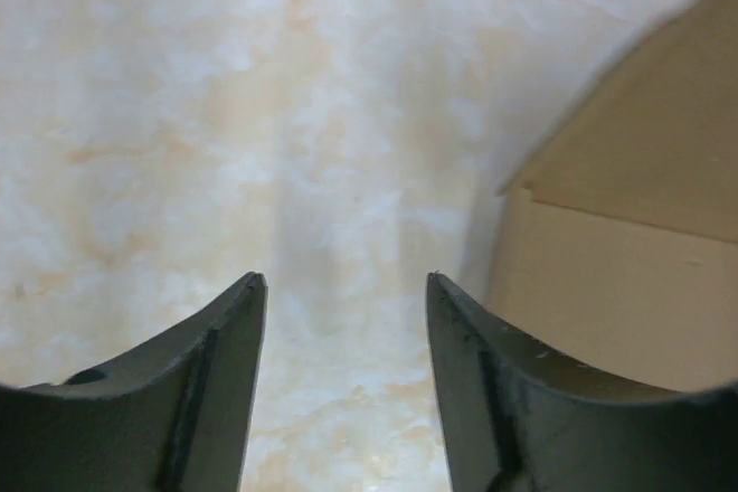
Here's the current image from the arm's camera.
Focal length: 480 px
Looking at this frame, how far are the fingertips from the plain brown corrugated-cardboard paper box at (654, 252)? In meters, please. 0.180 meters
